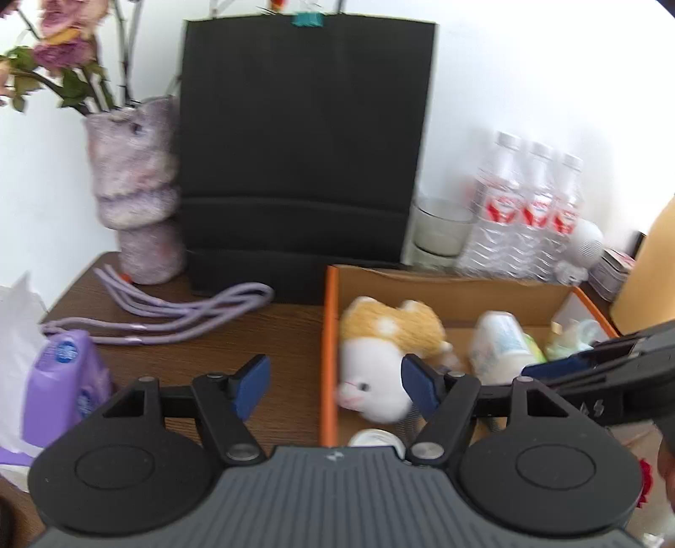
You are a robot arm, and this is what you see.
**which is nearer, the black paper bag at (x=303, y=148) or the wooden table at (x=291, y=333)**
black paper bag

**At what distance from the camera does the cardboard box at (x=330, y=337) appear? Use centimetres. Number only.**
23.8

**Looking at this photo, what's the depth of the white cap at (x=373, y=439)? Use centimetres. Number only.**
22.1

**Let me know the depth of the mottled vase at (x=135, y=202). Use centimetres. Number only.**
30.5

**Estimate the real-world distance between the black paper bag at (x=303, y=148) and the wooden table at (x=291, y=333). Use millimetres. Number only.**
194

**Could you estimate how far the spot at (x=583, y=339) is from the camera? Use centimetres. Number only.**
26.5

